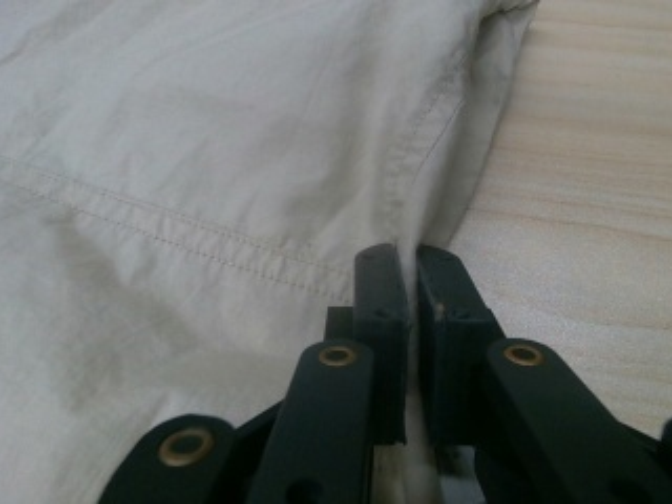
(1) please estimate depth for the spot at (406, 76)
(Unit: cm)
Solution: 11.5 centimeters
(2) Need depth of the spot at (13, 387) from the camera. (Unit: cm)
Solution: 10.1 centimeters
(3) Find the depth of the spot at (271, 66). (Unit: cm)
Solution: 13.1 centimeters
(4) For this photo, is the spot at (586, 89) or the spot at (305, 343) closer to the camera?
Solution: The spot at (305, 343)
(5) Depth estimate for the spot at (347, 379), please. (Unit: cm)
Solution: 6.4 centimeters
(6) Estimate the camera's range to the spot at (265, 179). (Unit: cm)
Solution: 11.3 centimeters
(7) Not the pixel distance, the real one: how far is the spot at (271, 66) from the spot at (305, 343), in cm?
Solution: 8.1 centimeters
